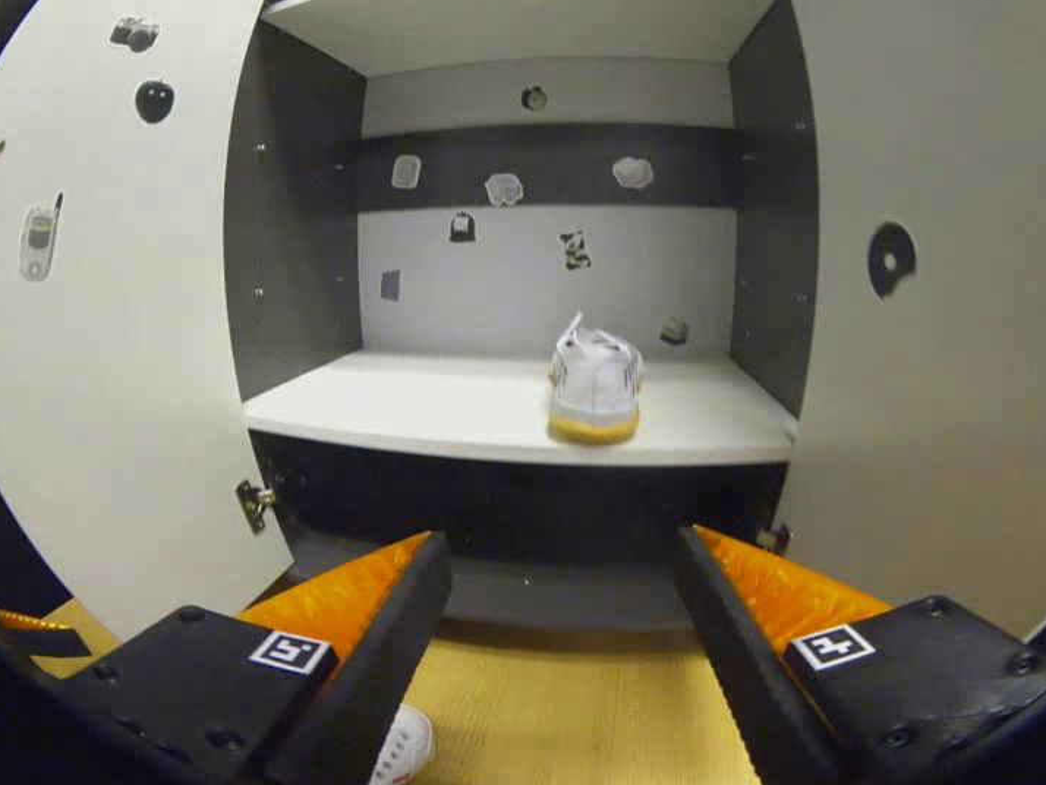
[INFO] the shoe @ <598, 369> width across: 6.6 cm
[INFO] depth of the shoe @ <598, 369>: 33.7 cm
